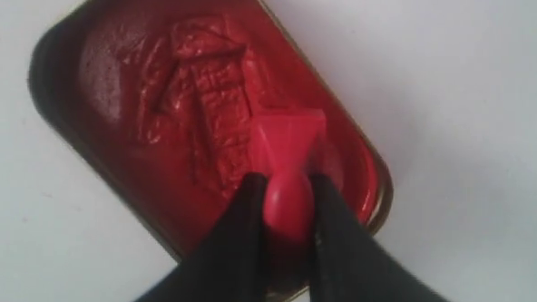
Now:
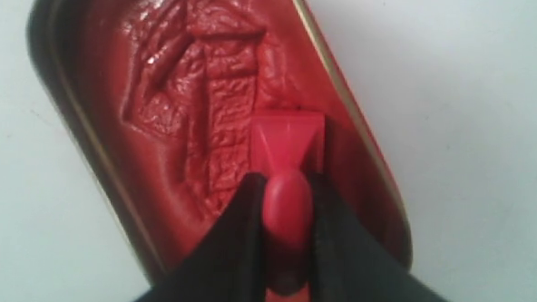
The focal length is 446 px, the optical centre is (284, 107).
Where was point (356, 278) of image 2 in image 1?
on the gripper
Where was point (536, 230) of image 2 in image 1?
[518, 218]
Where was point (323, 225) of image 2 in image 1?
on the gripper
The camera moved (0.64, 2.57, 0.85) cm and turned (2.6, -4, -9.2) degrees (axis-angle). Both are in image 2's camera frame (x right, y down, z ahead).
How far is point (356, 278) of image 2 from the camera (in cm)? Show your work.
Match in image 1: it moves with the camera, so can't triangulate
Estimated depth: about 7.3 cm
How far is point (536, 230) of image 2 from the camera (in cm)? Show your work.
Match in image 1: (518, 218)
Lens distortion: small
With the camera's turn undone = (518, 218) rotated by (-2.6, 4, 9.2) degrees = (539, 285)
Disparity in y = 285 - 230 = 55 px
Pixels from centre = 285 - 107 = 178 px
Depth = (focal length * move down - pixels from centre * move ahead) / disparity = (446 * 2.57 - 178 * 0.85) / 55 = (1146.22 - 151.3) / 55 = 994.92 / 55 = 18.1 cm
